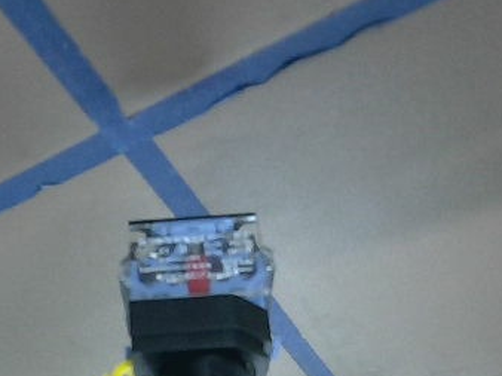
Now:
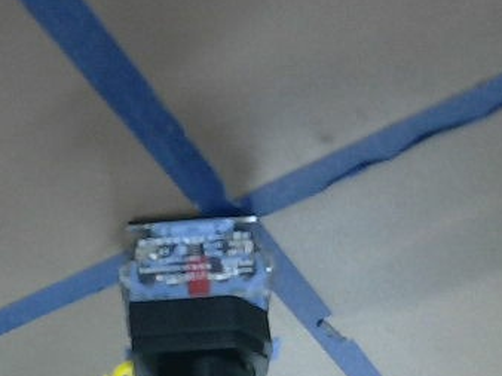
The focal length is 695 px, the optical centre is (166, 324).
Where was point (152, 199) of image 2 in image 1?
[54, 115]
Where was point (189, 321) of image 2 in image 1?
moved
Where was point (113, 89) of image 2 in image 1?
[12, 5]
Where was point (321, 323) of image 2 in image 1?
hidden
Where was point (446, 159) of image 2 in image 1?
[311, 85]
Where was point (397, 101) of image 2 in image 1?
[263, 27]
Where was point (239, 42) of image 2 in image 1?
out of view
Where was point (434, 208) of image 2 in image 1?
[306, 133]
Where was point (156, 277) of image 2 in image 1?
moved
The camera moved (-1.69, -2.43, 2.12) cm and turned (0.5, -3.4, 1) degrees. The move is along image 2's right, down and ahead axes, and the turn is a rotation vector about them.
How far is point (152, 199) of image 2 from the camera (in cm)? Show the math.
Same point in image 1: (54, 115)
Lens distortion: small
Without the rotation = (54, 115) rotated by (-0.5, 3.4, -1) degrees = (93, 125)
Parallax in y = 125 - 199 = -74 px
Pixels from centre = 125 - 324 = -199 px
Depth = (focal length × move down - pixels from centre × move ahead) / parallax = (695 × (-2.43) - (-199) × 2.12) / (-74) = (-1688.85 - (-421.88)) / (-74) = -1266.97 / (-74) = 17.1 cm
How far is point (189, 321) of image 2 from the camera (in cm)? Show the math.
Same point in image 1: it moved, so can't triangulate
Estimated depth ≈ 15.4 cm
